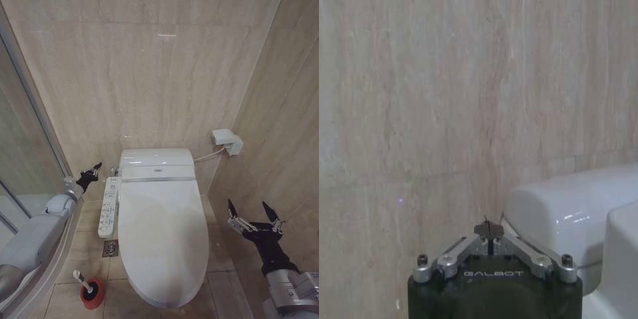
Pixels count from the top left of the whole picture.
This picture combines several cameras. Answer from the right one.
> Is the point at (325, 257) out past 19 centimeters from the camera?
yes
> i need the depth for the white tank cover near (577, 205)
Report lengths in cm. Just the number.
28.2
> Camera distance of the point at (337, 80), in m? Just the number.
0.303
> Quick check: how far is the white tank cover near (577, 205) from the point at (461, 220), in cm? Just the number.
19.7
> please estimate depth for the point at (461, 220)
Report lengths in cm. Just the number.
38.8
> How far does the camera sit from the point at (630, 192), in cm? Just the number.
30.3
